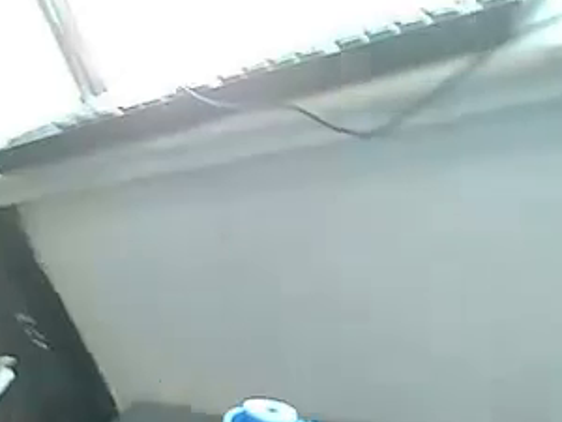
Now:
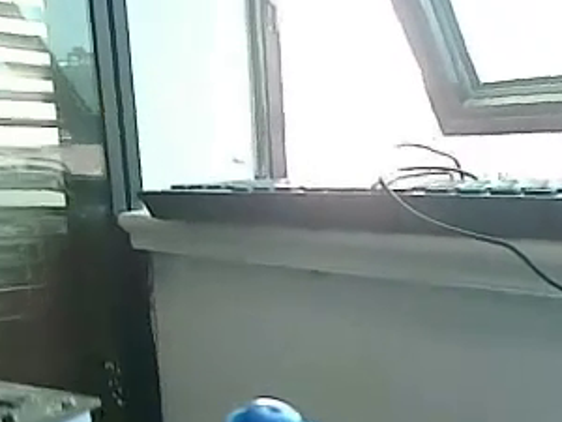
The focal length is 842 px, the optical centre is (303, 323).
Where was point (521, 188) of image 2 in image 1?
[296, 54]
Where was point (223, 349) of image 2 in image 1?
[111, 266]
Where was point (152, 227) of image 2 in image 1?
[4, 183]
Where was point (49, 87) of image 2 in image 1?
out of view
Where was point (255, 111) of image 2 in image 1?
[55, 35]
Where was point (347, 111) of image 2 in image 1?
[141, 1]
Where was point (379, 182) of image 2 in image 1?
[180, 84]
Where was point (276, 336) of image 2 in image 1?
[150, 240]
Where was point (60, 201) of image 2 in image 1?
out of view
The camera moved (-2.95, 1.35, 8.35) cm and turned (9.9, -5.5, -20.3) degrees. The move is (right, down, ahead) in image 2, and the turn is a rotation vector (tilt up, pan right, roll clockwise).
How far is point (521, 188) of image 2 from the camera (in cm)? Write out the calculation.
Same point in image 1: (296, 54)
Lens distortion: small
Corrected for the turn = (296, 54) rotated by (-9.9, 5.5, 20.3) degrees = (440, 231)
Disparity in x = 440 − 521 = -81 px
Pixels from centre = 440 − 303 = 137 px
Depth = (focal length × move right − pixels from centre × move ahead) ÷ disparity = (842 × (-2.95) − 137 × 8.35) ÷ (-81) = (-2483.9 − 1143.95) ÷ (-81) = -3627.85 ÷ (-81) = 44.8 cm
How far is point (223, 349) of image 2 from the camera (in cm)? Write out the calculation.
Same point in image 1: (111, 266)
Lens distortion: small
Corrected for the turn = (111, 266) rotated by (-9.9, 5.5, 20.3) degrees = (199, 361)
Disparity in x = 199 − 223 = -24 px
Pixels from centre = 199 − 303 = -104 px
Depth = (focal length × move right − pixels from centre × move ahead) ÷ disparity = (842 × (-2.95) − (-104) × 8.35) ÷ (-24) = (-2483.9 − (-868.4)) ÷ (-24) = -1615.5 ÷ (-24) = 67.3 cm
